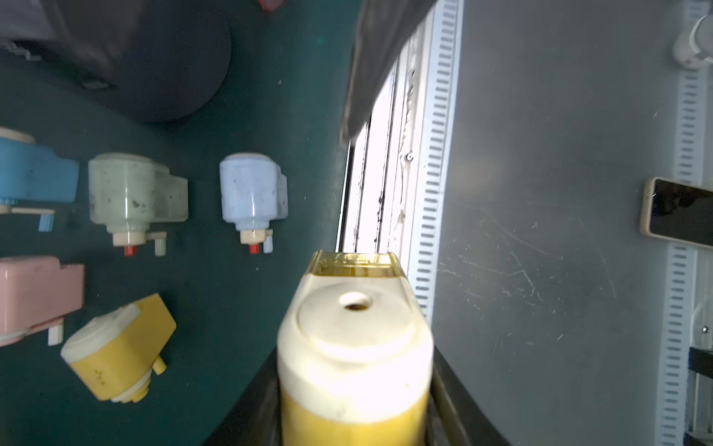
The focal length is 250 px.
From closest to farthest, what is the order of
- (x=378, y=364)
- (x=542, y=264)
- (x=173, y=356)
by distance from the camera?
(x=378, y=364)
(x=173, y=356)
(x=542, y=264)

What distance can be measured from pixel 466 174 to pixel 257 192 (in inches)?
10.46

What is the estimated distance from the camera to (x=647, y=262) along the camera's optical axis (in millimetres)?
350

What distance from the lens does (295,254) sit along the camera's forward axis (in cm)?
32.5

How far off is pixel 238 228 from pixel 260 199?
0.04 m

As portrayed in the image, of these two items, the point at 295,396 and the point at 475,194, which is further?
the point at 475,194

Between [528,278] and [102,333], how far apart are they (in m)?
0.48

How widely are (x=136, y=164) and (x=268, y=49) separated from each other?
207 millimetres

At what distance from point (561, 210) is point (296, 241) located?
0.36 metres

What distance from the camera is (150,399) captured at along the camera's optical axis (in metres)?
0.31

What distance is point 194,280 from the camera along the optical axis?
0.32 metres

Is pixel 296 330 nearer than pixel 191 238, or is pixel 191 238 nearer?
pixel 296 330

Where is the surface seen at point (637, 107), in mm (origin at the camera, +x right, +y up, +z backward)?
(405, 143, -354)

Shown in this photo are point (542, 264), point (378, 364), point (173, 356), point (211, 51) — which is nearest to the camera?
point (378, 364)

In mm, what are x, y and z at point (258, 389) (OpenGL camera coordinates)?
(-24, -42, -64)

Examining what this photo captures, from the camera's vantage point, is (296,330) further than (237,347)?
No

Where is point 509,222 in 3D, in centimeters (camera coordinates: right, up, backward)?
(21.3, -0.8, -33.9)

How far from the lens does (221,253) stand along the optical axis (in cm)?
31.8

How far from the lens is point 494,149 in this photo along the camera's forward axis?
13.42 inches

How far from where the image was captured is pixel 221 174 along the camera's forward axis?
24.4 cm

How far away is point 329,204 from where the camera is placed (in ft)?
1.08

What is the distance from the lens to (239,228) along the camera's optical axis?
25.0cm

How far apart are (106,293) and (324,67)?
0.39m
